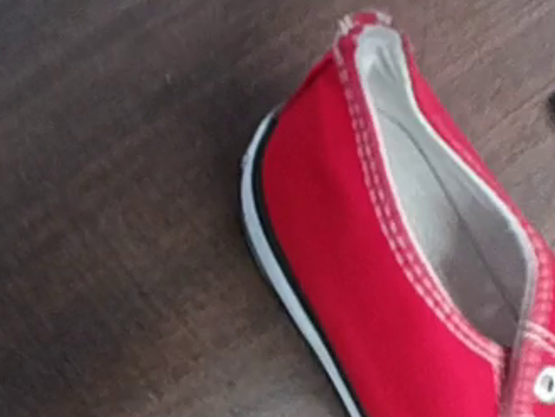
Distance of the surface at (x=225, y=113) from the lens? Give it in millimetres. Tell me briefly.
About 184 millimeters from the camera.
How far apart are the surface at (x=183, y=191) and the surface at (x=306, y=324) in real space, point to point? Give it in millimetres. Tell me briefly.
roughly 56 millimeters
If I'm looking through this camera, how far away is the surface at (x=78, y=194)? Give it in millimetres. Tell me briefly.
Approximately 170 millimeters.
How far into the scene is the surface at (x=375, y=395), counting from the camera? Give it in millimetres. Answer in a sentence.
The camera is 144 millimeters from the surface at (x=375, y=395).
closer to camera: the surface at (x=486, y=227) or the surface at (x=183, y=191)? Tell me briefly.
Closer: the surface at (x=486, y=227)
Of the surface at (x=306, y=324) and the surface at (x=405, y=147), which lies nearer to the camera? Tell me briefly.
The surface at (x=405, y=147), it seems.
